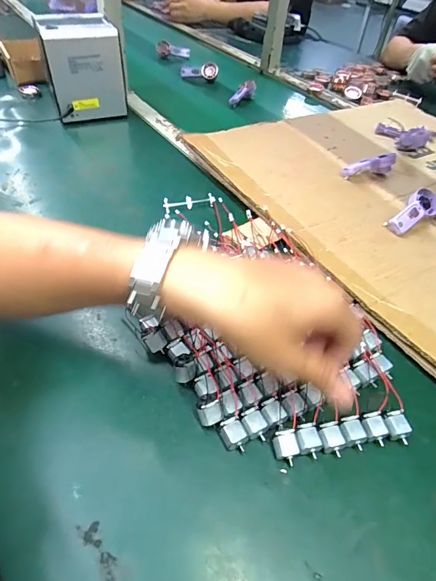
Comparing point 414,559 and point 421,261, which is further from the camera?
point 421,261

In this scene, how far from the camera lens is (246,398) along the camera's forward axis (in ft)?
1.09

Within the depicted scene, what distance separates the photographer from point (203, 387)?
13.28 inches

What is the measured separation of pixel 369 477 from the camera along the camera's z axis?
30.0 centimetres

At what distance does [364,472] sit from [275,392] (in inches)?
3.61

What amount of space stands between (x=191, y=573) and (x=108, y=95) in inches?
28.52

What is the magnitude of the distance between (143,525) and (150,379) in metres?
0.12

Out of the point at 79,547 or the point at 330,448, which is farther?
the point at 330,448

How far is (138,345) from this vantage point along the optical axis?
38.2 cm

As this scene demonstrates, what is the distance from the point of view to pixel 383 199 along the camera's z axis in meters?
0.57

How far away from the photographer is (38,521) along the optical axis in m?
0.27

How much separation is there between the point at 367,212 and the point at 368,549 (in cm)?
40.7

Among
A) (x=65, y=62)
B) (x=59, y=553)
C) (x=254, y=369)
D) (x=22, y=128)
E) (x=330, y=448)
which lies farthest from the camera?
(x=22, y=128)

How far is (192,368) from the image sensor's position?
0.34m

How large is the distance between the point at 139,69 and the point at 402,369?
1024mm

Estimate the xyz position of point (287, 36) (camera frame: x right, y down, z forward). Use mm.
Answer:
(260, -945, 1414)

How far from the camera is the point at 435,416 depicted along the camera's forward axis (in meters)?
0.33

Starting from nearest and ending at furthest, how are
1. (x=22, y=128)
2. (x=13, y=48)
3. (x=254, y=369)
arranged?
1. (x=254, y=369)
2. (x=22, y=128)
3. (x=13, y=48)

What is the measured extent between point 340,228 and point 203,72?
0.69 metres

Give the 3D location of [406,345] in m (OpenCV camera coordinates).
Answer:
(0.187, 0.055, 0.376)

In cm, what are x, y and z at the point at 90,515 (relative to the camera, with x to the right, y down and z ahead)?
(-9.3, 16.4, 27.8)

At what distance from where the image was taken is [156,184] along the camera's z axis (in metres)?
0.72
